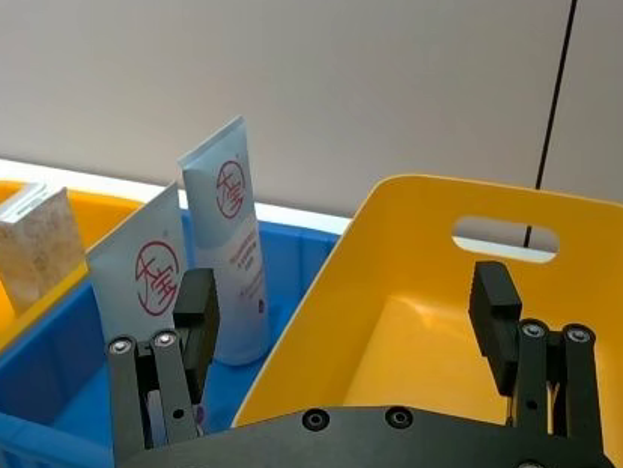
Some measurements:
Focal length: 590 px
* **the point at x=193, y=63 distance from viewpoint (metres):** 0.58
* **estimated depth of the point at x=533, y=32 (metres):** 0.45
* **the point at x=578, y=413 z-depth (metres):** 0.14
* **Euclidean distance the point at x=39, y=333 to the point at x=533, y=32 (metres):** 0.41
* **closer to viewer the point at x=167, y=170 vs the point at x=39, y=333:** point at x=39, y=333
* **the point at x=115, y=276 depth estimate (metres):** 0.27
